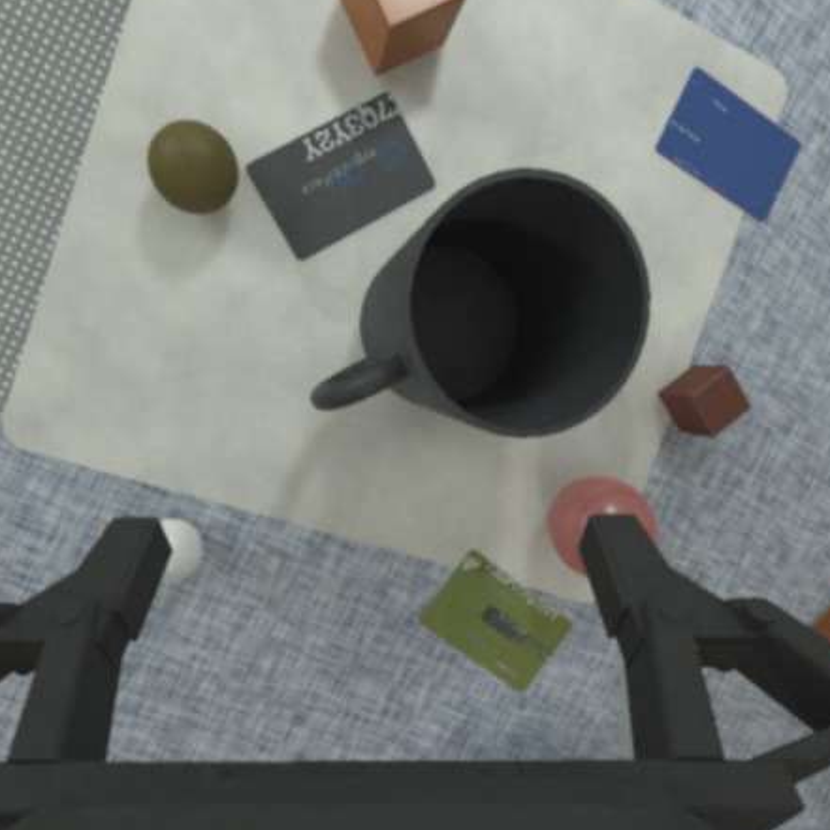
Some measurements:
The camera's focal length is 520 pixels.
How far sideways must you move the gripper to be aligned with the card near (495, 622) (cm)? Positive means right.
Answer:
+6.7
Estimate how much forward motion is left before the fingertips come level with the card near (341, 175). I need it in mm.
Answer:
217
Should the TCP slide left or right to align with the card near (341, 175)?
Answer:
left
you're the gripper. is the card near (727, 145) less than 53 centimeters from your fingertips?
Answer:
Yes.
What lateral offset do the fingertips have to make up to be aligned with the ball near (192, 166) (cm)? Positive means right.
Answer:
-8.1
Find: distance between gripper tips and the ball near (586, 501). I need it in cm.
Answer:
19.2
